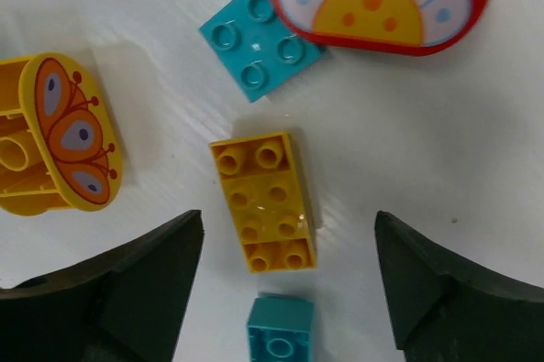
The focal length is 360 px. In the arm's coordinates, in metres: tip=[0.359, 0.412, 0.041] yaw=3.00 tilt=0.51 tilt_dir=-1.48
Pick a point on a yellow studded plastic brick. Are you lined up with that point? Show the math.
Yellow studded plastic brick: pixel (258, 168)
Going straight down, the gripper lands at: (287, 218)
Offset right in the picture: about -0.012 m
Offset up in the picture: about 0.021 m
Picture right, in the arm's axes = (cos(yaw), sin(yaw)) = (cos(3.00), sin(3.00)) = (-0.990, 0.141)
Picture up, in the arm's axes = (-sin(yaw), cos(yaw)) = (-0.141, -0.990)
Move = offset right * picture right + offset up * picture up = -0.012 * (-0.990, 0.141) + 0.021 * (-0.141, -0.990) = (0.009, -0.022) m
New position = tip + move = (0.359, 0.412) + (0.009, -0.022) = (0.368, 0.390) m
Length of the move = sqrt(0.009^2 + (-0.022)^2) = 0.024 m
Lined up (within 0.02 m)? 0.024 >= 0.02, so no
